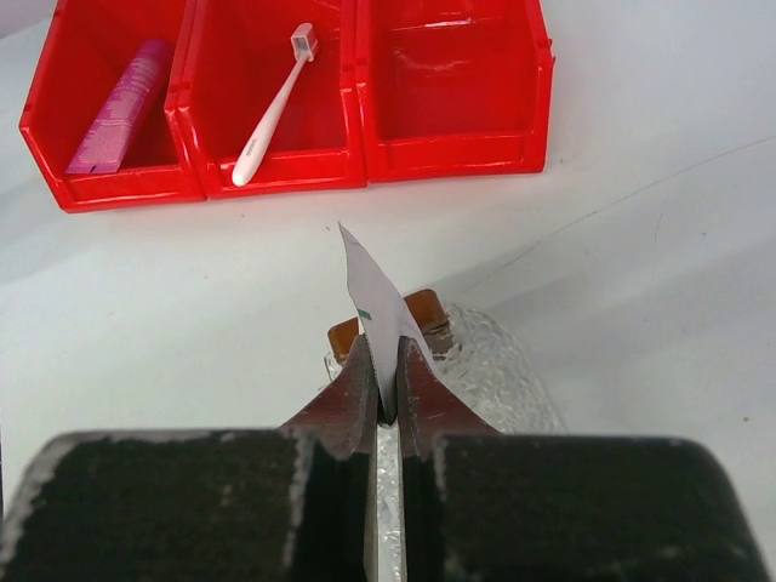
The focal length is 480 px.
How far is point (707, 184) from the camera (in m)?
0.324
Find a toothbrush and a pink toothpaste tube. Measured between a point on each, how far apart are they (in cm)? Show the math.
Toothbrush: at (303, 39), depth: about 38.8 cm
Pink toothpaste tube: at (103, 148), depth: about 35.8 cm
Difference across the image: about 17.7 cm
Depth difference = 38.8 - 35.8 = 3.0 cm
Total distance = sqrt(difference across the image^2 + depth difference^2) = sqrt(17.7^2 + 3.0^2) = 18.0 cm
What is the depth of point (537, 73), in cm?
28.7
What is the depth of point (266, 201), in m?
0.373
